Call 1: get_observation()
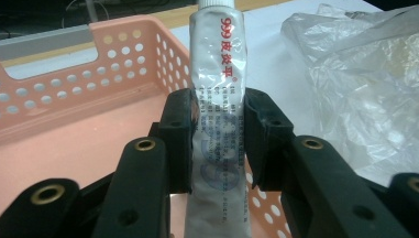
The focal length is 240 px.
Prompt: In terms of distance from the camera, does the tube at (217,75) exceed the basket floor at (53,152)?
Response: no

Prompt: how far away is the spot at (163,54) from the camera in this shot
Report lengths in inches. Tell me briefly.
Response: Maybe 9.8 in.

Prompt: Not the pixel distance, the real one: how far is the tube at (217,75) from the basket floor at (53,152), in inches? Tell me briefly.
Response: Close to 8.2 in.

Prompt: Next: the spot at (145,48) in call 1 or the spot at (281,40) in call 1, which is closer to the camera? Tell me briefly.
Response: The spot at (145,48) in call 1, I think.

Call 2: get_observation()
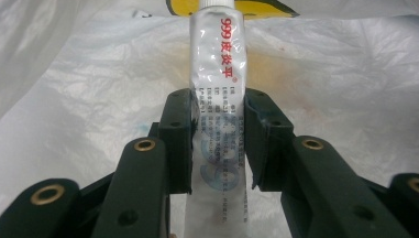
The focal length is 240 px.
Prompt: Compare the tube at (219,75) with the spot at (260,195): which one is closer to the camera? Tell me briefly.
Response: I'd say the tube at (219,75).

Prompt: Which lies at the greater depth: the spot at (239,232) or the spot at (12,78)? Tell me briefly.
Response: The more distant is the spot at (12,78).

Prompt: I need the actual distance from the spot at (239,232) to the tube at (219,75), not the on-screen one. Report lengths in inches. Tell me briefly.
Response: Somewhere around 2.5 in.

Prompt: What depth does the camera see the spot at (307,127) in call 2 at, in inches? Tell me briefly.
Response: The spot at (307,127) in call 2 sits about 8.2 in away.

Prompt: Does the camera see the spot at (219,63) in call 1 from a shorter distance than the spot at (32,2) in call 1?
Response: yes

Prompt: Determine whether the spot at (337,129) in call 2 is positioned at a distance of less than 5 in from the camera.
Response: no

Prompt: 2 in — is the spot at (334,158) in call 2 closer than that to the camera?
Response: no

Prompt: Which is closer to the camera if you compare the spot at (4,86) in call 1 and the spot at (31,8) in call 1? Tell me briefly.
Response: The closer one is the spot at (4,86) in call 1.

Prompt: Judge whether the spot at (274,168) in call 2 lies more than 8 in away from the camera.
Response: no

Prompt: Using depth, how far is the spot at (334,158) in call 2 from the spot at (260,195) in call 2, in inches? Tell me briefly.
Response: The distance is about 4.3 in.

